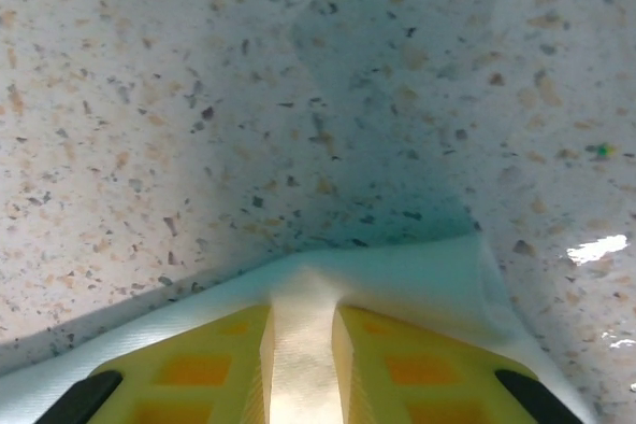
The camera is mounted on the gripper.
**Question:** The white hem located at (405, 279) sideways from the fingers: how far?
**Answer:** right by 1.9 cm

